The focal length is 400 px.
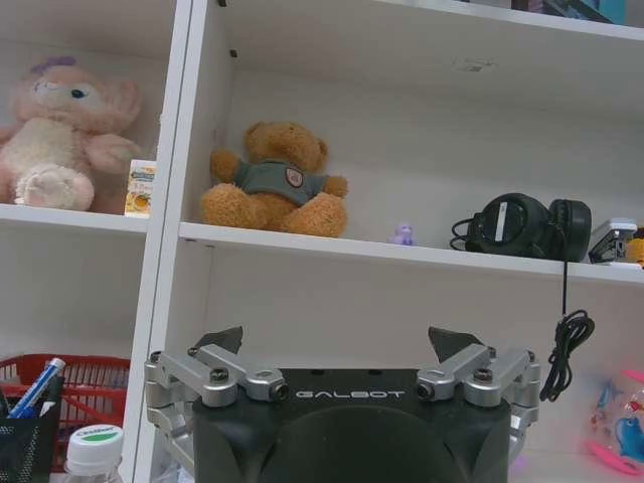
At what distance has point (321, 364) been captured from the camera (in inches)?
28.31

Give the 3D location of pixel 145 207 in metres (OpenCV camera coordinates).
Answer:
(-0.223, -0.048, 0.512)

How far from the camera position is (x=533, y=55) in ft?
2.007

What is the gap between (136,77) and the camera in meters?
0.721

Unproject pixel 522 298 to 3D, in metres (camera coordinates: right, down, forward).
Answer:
(0.397, 0.104, 0.756)

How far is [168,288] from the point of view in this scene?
1.569 ft

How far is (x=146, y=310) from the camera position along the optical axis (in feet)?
1.557

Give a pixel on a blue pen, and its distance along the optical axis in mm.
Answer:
(39, 387), 483 mm

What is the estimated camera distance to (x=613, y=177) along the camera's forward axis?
0.787 meters

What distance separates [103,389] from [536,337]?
74.5 centimetres

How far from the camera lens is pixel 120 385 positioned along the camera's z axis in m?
0.674

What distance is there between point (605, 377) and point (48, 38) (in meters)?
1.204

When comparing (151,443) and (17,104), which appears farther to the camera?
(17,104)

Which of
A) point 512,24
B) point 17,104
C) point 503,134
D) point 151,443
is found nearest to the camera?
point 151,443

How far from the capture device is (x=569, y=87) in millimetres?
688

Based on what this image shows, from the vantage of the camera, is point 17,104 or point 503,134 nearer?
point 17,104

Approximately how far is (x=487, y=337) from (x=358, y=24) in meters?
0.591

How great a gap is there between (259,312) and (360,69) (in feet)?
1.553
